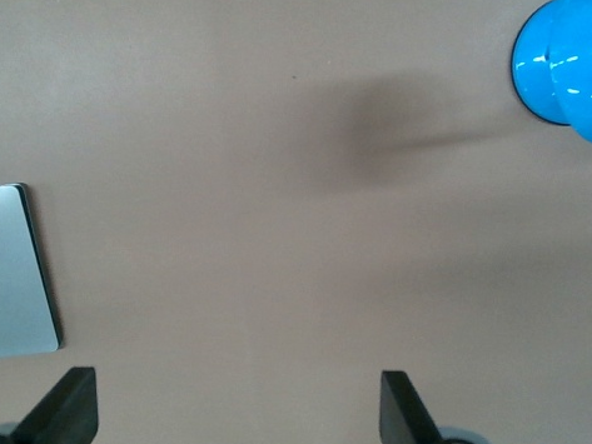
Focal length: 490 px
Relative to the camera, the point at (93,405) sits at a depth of 14.9 cm.
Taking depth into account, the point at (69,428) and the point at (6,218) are 51.3 cm apart.
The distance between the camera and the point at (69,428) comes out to 12.9 cm.
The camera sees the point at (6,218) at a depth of 55.4 cm.
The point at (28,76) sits 52.8 cm from the camera.
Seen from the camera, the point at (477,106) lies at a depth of 55.1 cm.
